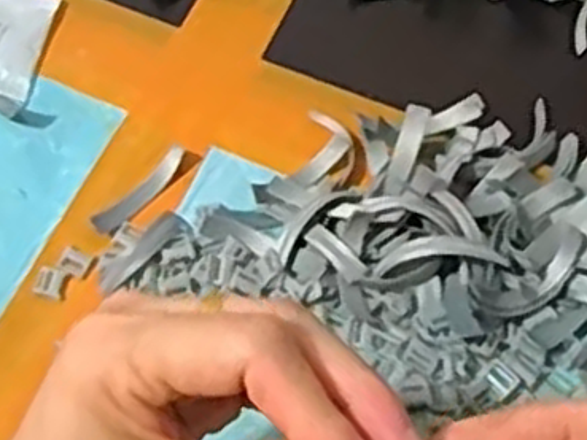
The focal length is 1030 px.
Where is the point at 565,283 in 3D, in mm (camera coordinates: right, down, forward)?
(101, 24, 411)

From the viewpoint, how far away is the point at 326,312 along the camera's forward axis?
0.407 m

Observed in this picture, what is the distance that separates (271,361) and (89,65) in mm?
263

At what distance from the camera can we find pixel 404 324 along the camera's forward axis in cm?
40.5

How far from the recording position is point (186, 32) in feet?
1.610

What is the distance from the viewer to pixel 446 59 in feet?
1.697

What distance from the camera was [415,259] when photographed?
405 millimetres

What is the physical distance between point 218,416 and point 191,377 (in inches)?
2.13

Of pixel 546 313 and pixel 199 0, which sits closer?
pixel 546 313

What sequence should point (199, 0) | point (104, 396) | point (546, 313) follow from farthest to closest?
1. point (199, 0)
2. point (546, 313)
3. point (104, 396)

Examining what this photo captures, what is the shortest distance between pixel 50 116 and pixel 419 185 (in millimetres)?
165

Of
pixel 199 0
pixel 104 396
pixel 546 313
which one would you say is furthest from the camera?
pixel 199 0

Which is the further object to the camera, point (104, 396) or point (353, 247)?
point (353, 247)

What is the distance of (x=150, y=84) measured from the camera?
471 mm

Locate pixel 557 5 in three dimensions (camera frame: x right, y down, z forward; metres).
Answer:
(0.123, -0.101, 0.506)

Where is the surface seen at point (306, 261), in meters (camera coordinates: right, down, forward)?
(0.005, 0.016, 0.414)

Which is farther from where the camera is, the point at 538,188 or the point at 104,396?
the point at 538,188

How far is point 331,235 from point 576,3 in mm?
174

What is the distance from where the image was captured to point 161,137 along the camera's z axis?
45.4 cm

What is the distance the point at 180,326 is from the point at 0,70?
0.822 feet

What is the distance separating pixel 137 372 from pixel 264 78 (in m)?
0.240

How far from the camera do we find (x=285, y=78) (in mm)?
472

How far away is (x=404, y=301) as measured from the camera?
16.12 inches
